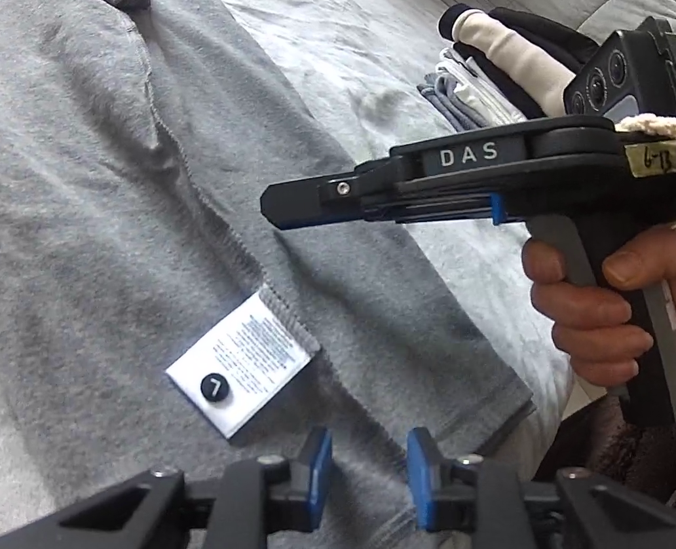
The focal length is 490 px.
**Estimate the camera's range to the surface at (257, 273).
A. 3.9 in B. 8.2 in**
B

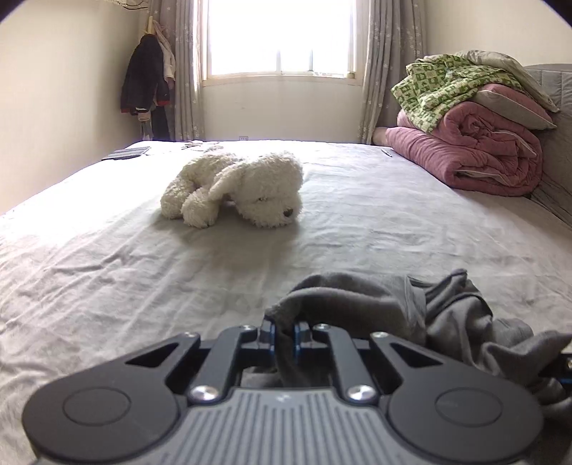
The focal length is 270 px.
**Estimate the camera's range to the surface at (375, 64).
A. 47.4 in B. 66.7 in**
B

